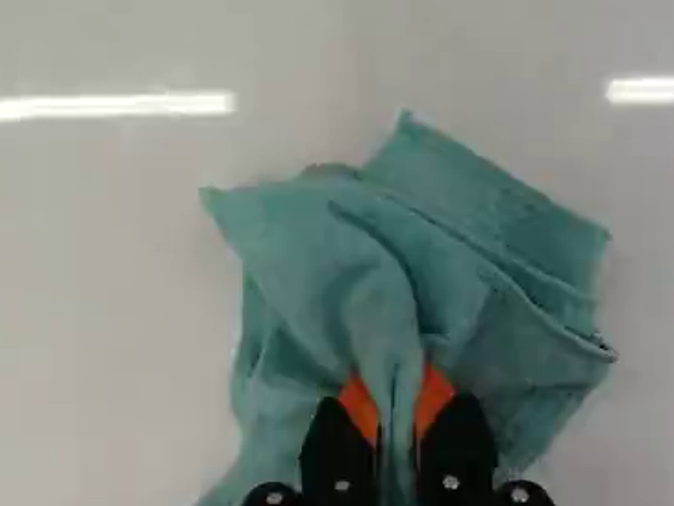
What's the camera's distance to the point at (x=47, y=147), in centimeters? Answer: Looks like 26.2cm.
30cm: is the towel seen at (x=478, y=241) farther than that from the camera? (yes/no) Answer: no
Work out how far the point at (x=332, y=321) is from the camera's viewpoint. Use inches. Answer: About 6.6in.
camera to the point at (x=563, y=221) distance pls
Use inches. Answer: It's roughly 7.1in from the lens.
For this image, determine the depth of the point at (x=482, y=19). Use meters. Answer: Estimated at 0.214m.
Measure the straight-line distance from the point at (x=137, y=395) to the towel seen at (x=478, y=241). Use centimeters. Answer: Roughly 18.9cm.
